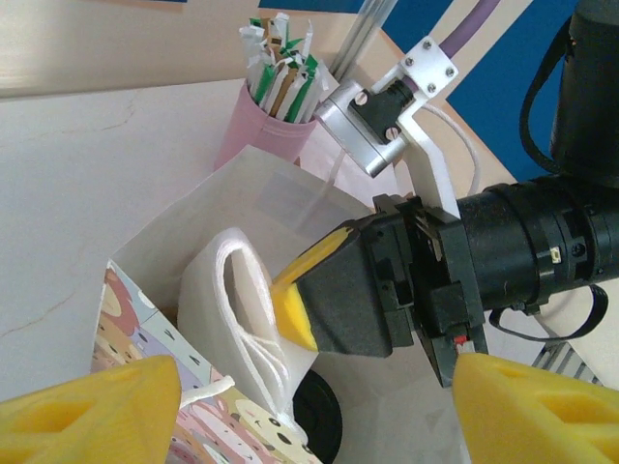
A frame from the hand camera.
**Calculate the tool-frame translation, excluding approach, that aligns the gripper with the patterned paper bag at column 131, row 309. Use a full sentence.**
Shift 8.2cm to the left and 3.2cm down.

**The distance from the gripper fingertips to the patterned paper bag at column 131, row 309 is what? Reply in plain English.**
Distance from the fingertips to the patterned paper bag at column 131, row 309: 11.0cm.

